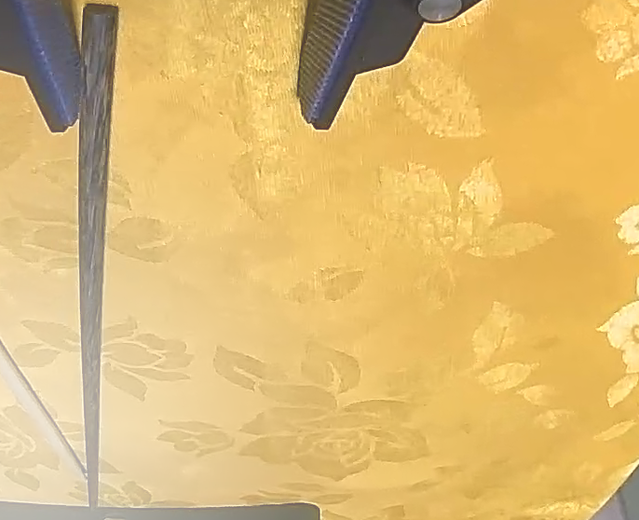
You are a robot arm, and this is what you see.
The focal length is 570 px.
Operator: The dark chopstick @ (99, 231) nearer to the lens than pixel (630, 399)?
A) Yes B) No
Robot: A
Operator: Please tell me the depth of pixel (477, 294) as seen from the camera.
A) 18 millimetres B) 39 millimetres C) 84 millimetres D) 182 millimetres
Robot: D
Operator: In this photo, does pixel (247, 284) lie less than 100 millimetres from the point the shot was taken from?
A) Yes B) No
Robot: B
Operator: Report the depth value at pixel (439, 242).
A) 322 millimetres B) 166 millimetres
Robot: B
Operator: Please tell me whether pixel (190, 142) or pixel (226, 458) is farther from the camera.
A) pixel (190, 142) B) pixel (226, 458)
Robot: B
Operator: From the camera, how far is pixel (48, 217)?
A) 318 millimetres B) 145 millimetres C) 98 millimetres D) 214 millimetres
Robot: B
